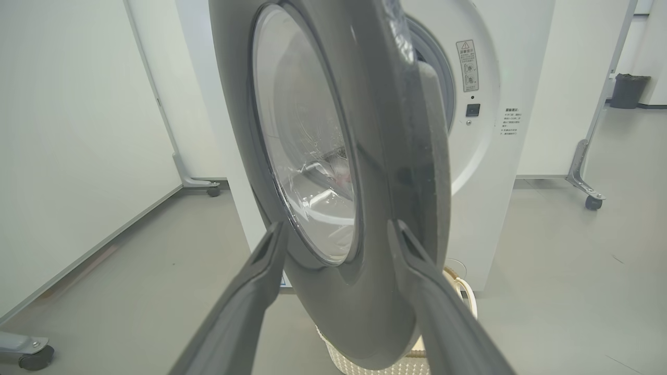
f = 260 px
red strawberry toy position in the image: no red strawberry toy in this image
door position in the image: (359, 172)
